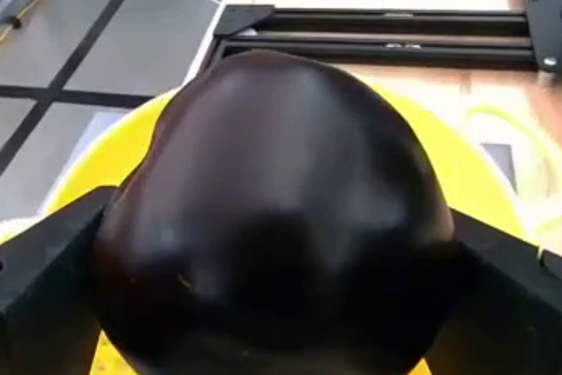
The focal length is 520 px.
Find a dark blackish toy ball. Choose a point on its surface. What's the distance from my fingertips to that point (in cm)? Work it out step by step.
Where the fingertips would meet: at (252, 214), depth: about 11.0 cm
Dark blackish toy ball: at (276, 248), depth: about 7.0 cm
Ahead = object depth - fingertip depth = 7.0 - 11.0 = -4.0 cm
Right of the fingertips: about 0.0 cm
Down from the fingertips: about -0.2 cm
Straight-line distance = sqrt(ahead^2 + right^2 + down^2) = sqrt((-4.0)^2 + 0.0^2 + (-0.2)^2) = 4.0 cm
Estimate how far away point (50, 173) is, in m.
1.734
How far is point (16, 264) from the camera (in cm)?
7.0
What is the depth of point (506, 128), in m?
0.455
